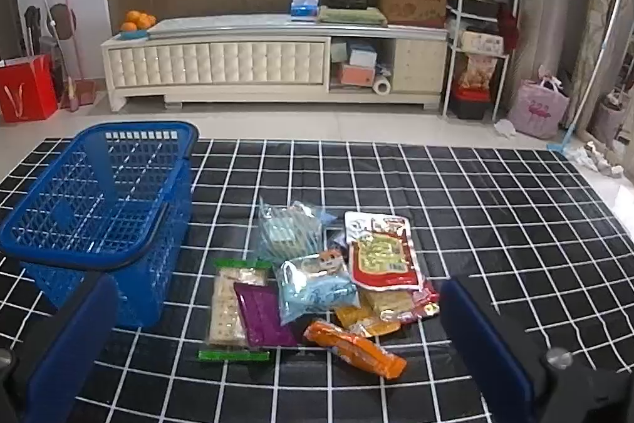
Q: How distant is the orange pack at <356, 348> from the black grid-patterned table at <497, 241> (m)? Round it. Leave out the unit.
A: 0.28
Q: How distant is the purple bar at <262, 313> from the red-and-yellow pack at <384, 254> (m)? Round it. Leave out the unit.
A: 0.16
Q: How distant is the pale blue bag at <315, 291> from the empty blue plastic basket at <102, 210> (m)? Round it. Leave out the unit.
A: 0.33
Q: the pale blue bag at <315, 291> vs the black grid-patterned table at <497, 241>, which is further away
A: black grid-patterned table
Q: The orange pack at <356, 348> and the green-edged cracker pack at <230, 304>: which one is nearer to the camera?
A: orange pack
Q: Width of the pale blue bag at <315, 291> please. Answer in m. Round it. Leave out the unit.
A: 0.08
